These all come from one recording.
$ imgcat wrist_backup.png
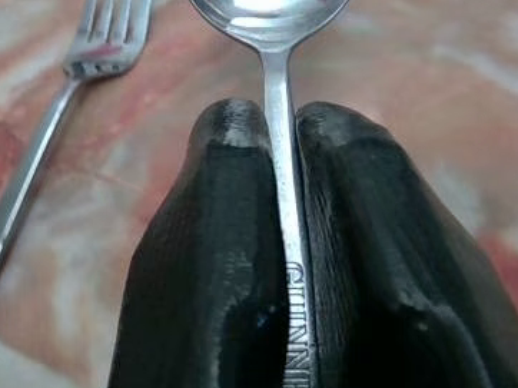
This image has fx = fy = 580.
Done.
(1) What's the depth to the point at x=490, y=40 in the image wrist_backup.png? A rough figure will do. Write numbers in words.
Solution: sixteen centimetres
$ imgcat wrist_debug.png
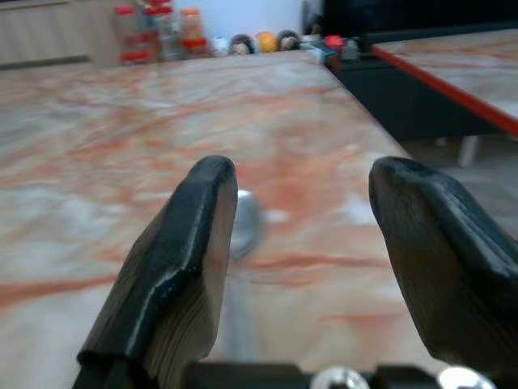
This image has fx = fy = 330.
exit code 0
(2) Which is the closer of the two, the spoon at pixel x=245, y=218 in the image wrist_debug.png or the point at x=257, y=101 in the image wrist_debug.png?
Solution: the spoon at pixel x=245, y=218 in the image wrist_debug.png
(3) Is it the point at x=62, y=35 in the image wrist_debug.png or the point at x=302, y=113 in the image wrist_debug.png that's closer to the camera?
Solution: the point at x=302, y=113 in the image wrist_debug.png
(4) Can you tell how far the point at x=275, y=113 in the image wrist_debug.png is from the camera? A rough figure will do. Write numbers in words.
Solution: forty-two centimetres
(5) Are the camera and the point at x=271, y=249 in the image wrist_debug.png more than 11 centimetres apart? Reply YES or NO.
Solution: YES
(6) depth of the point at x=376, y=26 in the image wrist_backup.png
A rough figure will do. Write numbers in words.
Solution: seventeen centimetres
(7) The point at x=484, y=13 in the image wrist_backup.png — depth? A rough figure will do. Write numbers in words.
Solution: seventeen centimetres
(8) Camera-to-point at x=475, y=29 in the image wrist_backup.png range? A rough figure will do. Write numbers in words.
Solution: seventeen centimetres
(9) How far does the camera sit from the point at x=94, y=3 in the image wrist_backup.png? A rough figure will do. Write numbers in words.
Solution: eighteen centimetres
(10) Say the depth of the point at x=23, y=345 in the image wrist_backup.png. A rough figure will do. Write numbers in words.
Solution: eleven centimetres
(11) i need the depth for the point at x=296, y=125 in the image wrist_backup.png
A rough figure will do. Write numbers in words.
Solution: ten centimetres
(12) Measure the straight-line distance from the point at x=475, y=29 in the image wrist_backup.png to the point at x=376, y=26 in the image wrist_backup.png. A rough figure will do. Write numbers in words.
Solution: three centimetres
